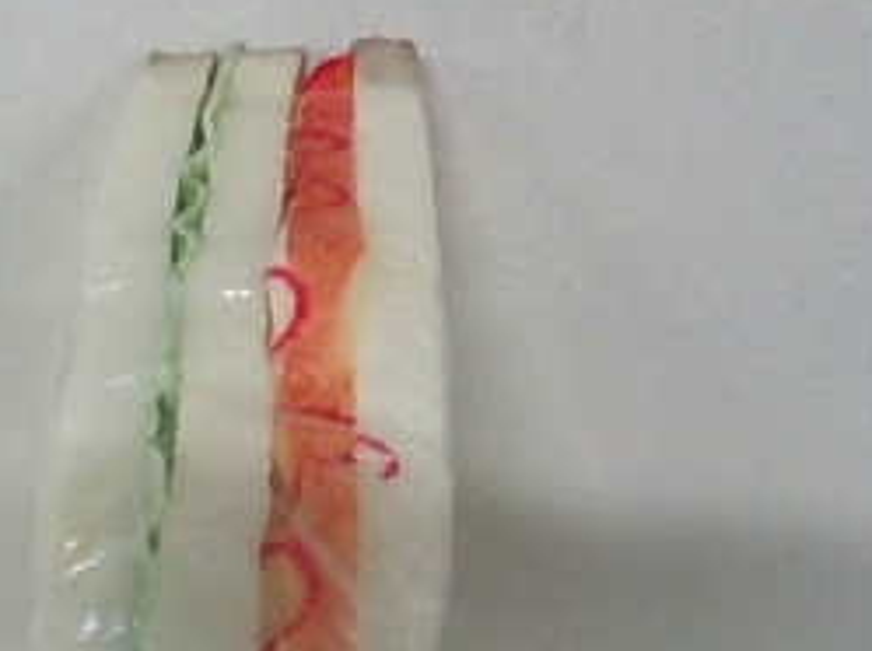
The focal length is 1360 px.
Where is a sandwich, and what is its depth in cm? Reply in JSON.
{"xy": [236, 526], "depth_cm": 15.7}
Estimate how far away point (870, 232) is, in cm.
24.2
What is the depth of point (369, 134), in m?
0.197
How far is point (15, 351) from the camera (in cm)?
23.2
